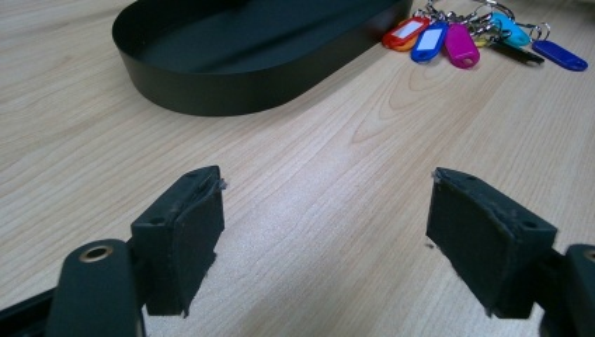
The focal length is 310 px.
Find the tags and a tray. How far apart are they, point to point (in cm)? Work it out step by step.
Tags: pixel (448, 40), depth ~ 26.1 cm
Tray: pixel (209, 91), depth ~ 18.5 cm
Gap in the image plane ~ 19.4 cm
Depth gap = 26.1 - 18.5 = 7.6 cm
Straight-line distance = sqrt(gap in the image plane**2 + depth gap**2) = sqrt(19.4**2 + 7.6**2) = 20.8 cm
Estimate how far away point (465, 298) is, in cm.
12.9
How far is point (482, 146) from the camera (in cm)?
19.0
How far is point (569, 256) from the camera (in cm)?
6.1
